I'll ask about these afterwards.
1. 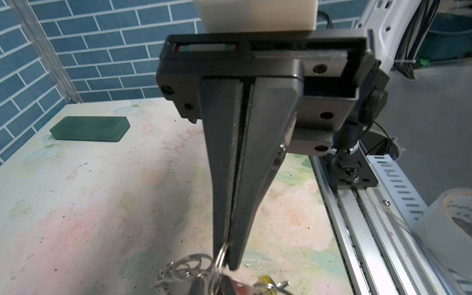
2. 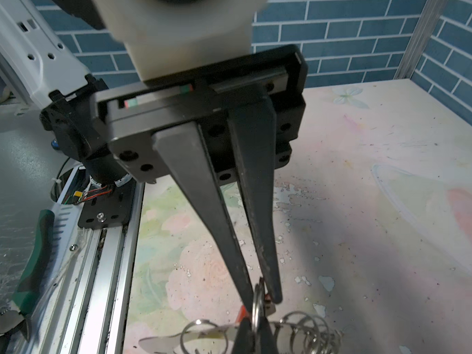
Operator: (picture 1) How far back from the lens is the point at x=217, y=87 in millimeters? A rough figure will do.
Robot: 92
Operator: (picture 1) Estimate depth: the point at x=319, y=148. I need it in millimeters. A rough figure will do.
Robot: 131
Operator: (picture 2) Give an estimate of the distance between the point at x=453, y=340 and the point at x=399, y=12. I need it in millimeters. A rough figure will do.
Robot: 701
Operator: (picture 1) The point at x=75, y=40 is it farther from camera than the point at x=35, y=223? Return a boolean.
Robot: True
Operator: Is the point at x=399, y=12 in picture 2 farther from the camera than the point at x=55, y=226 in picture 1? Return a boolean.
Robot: True
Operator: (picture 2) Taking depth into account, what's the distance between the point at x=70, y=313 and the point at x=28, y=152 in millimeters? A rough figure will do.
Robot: 347
